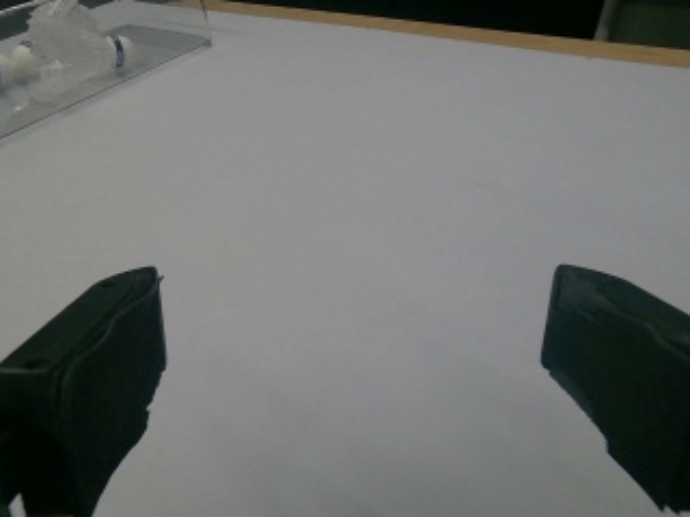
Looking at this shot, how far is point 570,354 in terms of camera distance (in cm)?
9.0

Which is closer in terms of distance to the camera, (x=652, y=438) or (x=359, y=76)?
(x=652, y=438)

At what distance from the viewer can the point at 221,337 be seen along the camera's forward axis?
0.19 m

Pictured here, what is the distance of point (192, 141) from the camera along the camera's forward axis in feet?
1.02

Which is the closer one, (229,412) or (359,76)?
(229,412)

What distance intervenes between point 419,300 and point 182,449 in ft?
0.35

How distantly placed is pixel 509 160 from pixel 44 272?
0.842 ft

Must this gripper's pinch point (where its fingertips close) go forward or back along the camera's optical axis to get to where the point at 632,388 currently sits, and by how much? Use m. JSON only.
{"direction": "back", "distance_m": 0.035}

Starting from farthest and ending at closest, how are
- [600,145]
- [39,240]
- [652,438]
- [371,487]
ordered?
[600,145], [39,240], [371,487], [652,438]

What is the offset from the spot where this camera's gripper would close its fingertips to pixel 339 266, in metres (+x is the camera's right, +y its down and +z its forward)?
(-0.004, -0.003, 0.104)

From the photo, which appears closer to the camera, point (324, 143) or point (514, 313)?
point (514, 313)

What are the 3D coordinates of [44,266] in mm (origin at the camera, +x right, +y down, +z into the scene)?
(-150, 4, 223)

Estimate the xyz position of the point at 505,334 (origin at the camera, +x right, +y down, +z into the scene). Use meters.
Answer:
(0.062, 0.030, 0.185)

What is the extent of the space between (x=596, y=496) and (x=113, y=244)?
0.744 ft

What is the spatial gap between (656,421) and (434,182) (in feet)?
0.66

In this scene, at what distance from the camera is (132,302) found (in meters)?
0.08

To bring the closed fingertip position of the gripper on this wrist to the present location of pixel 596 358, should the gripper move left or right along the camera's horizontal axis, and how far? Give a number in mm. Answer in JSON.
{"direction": "right", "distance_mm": 42}

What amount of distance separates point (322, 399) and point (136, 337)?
0.324ft

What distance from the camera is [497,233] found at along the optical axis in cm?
22.9

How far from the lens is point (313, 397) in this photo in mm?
167

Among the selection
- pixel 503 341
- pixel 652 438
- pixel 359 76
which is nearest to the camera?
pixel 652 438

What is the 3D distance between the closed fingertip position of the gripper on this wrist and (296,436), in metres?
0.07

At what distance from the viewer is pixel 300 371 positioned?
0.573 feet

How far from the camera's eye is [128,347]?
7.5 centimetres

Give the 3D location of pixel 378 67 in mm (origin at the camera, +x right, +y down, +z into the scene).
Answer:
(27, -157, 388)

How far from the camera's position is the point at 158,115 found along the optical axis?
13.50 inches

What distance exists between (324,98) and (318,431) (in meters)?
0.26
